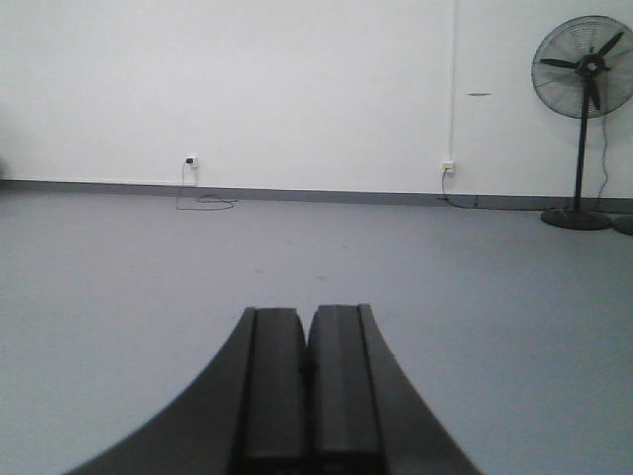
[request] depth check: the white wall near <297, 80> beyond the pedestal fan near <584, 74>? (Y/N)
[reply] Y
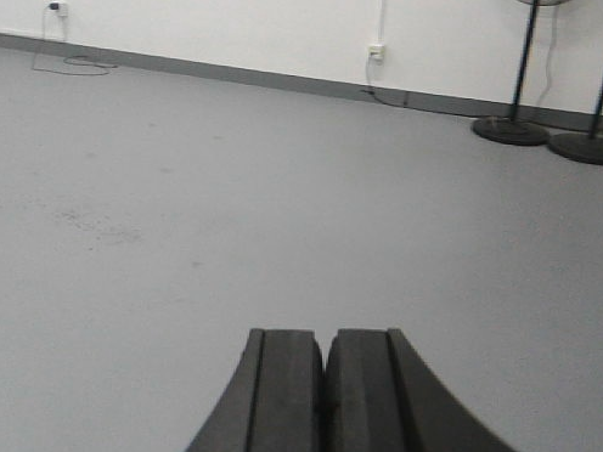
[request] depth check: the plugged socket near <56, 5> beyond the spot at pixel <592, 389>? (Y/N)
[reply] Y
